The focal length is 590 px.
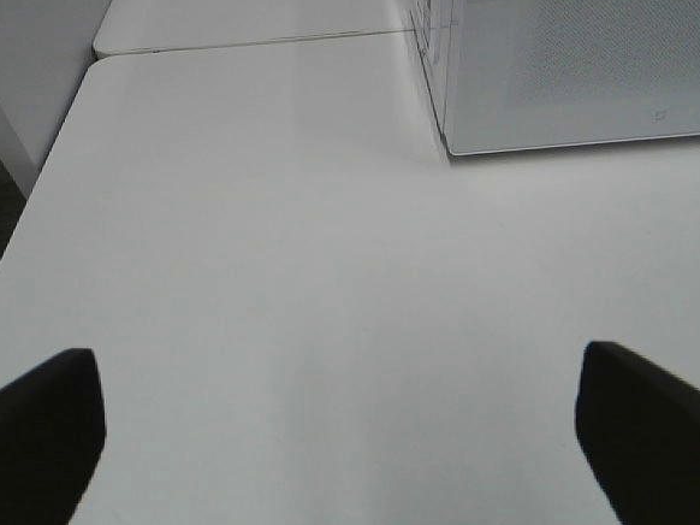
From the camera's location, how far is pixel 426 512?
32.7 cm

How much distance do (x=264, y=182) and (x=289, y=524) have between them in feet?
0.912

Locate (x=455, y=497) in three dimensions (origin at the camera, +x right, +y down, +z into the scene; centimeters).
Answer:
(5.7, 12.7, 33.1)

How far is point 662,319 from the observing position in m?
0.395

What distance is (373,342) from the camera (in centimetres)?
39.6

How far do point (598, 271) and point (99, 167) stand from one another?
0.425 meters

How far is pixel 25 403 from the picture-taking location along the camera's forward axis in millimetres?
94

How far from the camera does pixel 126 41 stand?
0.671 metres

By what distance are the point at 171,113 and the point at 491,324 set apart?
37.3 cm

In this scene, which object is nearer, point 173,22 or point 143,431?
point 143,431

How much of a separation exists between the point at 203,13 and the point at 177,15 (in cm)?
3.2

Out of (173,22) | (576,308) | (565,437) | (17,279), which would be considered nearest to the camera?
(565,437)

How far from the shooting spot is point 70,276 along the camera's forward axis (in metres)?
0.450

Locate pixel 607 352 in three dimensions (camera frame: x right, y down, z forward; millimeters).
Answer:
(48, 17, 113)

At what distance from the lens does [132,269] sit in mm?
451

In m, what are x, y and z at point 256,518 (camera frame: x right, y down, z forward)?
(-0.051, 0.138, 0.330)

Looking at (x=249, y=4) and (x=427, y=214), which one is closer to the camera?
(x=427, y=214)

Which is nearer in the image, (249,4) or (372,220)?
(372,220)

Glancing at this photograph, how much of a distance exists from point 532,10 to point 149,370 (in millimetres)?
353

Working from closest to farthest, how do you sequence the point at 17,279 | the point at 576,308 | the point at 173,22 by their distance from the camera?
the point at 576,308, the point at 17,279, the point at 173,22

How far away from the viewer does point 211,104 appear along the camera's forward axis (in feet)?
1.919

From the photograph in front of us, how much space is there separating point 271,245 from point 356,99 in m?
0.198

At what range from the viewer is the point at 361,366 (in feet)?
1.266
